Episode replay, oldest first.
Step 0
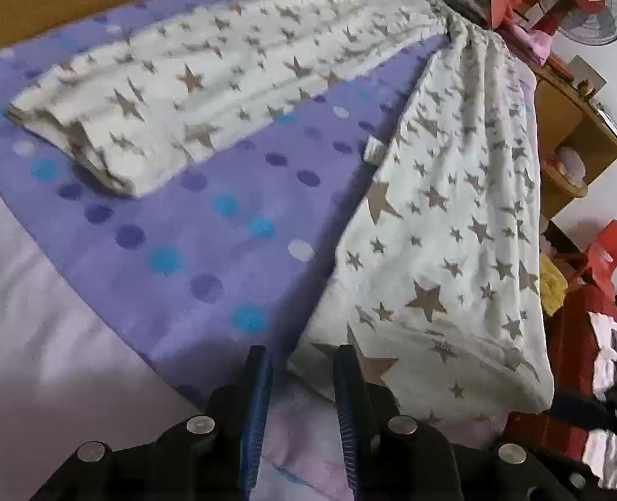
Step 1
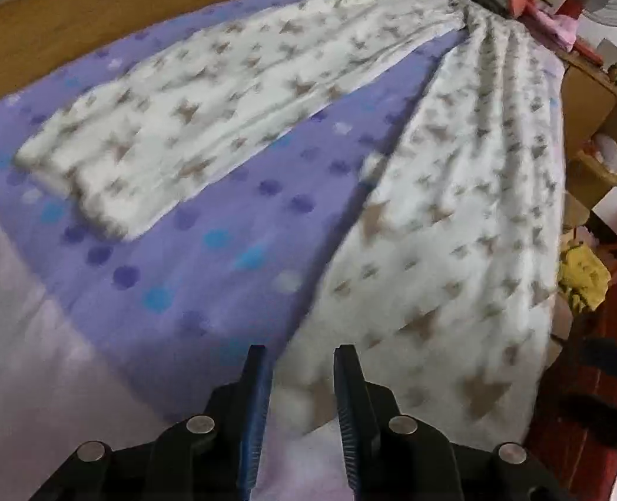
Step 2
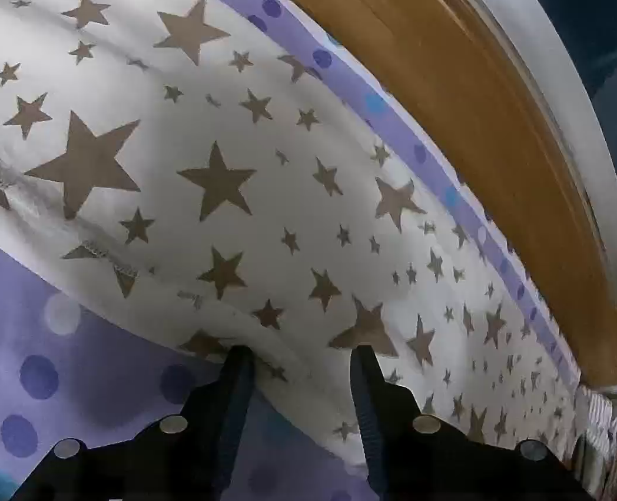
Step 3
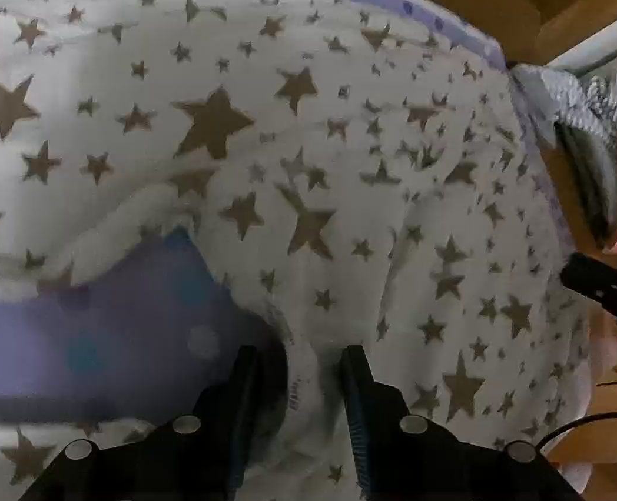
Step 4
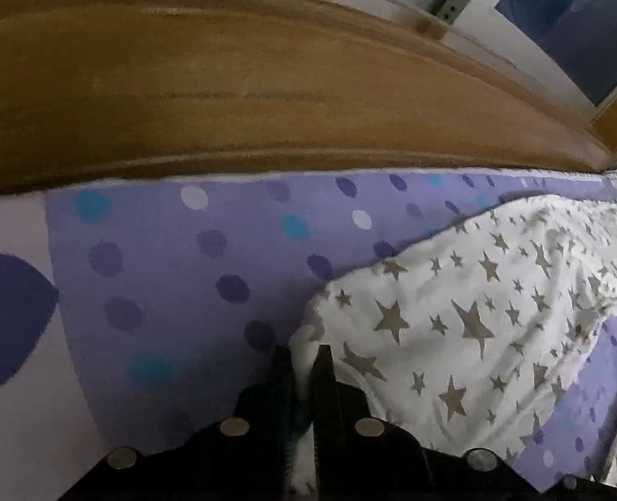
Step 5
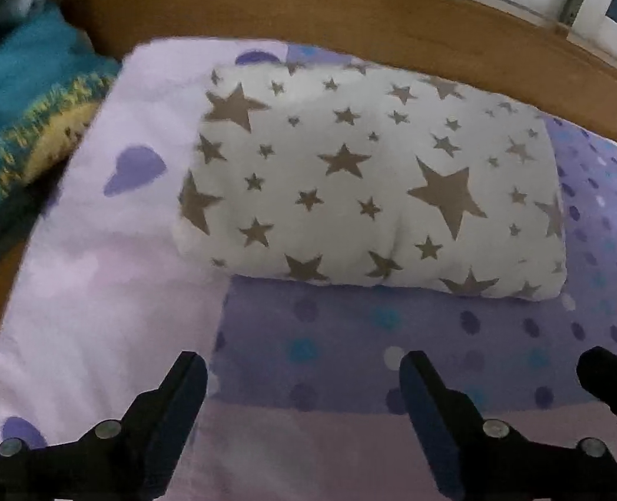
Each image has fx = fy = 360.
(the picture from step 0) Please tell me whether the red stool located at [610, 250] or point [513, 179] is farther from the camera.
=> The red stool located at [610, 250].
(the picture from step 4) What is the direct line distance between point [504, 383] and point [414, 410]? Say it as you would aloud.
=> Seven centimetres.
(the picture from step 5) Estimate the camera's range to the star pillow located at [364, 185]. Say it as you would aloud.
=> Seventeen centimetres.
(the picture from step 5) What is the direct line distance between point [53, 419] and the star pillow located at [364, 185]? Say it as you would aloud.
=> Twenty centimetres.
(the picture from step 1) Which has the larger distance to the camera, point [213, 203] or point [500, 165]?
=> Point [500, 165].
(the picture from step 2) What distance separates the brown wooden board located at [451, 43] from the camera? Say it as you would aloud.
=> Nineteen centimetres.
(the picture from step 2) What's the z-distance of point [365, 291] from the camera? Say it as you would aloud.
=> Sixteen centimetres.
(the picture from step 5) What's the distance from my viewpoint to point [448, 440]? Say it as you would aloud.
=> Seven centimetres.
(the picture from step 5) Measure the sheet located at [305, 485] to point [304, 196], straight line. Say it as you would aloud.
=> Fourteen centimetres.
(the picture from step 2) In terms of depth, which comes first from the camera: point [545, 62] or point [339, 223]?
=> Point [339, 223].
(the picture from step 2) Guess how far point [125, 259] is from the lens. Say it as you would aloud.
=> Ten centimetres.
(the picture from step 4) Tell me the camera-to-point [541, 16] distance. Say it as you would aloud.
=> Thirty-five centimetres.
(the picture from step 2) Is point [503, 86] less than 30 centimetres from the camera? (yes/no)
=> Yes.
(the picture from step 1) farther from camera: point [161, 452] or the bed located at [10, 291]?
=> The bed located at [10, 291].
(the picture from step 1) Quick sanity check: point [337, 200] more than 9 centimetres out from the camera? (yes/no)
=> Yes.
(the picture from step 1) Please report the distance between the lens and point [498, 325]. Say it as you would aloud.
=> Eighteen centimetres.
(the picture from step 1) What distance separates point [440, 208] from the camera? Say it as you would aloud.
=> Twenty-two centimetres.
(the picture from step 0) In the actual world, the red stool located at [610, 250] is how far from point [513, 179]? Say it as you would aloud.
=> One hundred eighty-five centimetres.
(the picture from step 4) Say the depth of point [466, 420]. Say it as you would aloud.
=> Fifteen centimetres.
